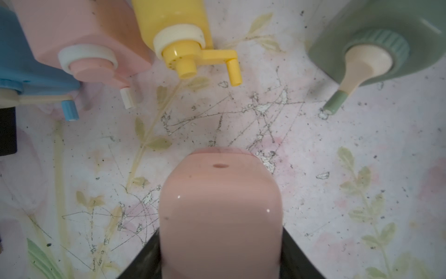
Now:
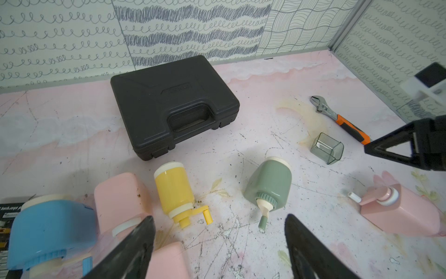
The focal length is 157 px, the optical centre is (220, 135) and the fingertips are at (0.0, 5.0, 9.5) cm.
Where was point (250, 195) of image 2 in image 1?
[330, 46]
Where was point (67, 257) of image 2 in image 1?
[28, 94]
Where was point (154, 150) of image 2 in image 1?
out of view
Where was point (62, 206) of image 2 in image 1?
out of view
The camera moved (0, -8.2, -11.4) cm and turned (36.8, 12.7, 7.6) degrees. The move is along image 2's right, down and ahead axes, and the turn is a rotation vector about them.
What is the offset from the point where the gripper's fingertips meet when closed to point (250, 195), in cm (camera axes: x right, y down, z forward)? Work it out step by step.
In image 1: (330, 46)
Lens distortion: small, but non-square pixels can throw off triangulation
Depth ~ 27.9 cm
Right of the camera ~ 5.4 cm
Down from the camera ~ 10.1 cm
From the fingertips = (right, down, depth) - fingertips = (5.4, 10.1, 27.9) - (0.0, 5.0, 9.5) = (5.4, 5.1, 18.4) cm
Between the fingers? no
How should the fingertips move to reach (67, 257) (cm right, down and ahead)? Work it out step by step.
In image 1: (28, 94)
Lens distortion: small
Without the rotation = (28, 94) rotated by (-36.8, -12.7, -7.6) degrees = (-129, 251)
Disparity in x = -129 - 67 = -196 px
Pixels from centre = -129 - 220 = -349 px
Depth = (focal length * move right - pixels from centre * move ahead) / disparity = (157 * 0 - (-349) * (-11.4)) / (-196) = (0 - 3978.6) / (-196) = -3978.6 / (-196) = 20.3 cm
Right of the camera ~ -19.9 cm
Down from the camera ~ 14.9 cm
From the fingertips = (right, down, depth) - fingertips = (-19.9, 14.9, 20.3) - (0.0, 5.0, 9.5) = (-19.9, 9.9, 10.8) cm
Between the fingers? no
